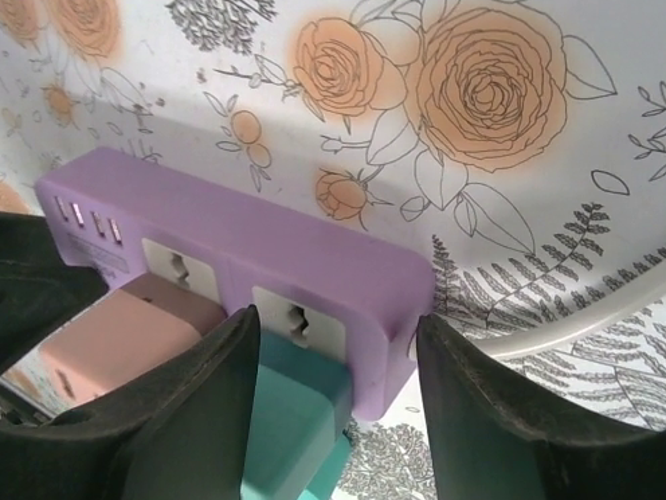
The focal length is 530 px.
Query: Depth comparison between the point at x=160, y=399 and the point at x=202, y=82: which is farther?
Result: That would be the point at x=202, y=82.
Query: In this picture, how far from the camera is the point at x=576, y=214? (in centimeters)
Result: Roughly 12.8 centimeters.
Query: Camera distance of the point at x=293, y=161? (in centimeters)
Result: Somewhere near 17.0 centimeters.
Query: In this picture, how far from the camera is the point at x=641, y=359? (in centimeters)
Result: The depth is 13.9 centimeters.
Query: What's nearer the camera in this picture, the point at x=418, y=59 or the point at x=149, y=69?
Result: The point at x=418, y=59 is closer.
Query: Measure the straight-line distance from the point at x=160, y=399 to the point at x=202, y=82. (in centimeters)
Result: Somewhere around 12.1 centimeters.
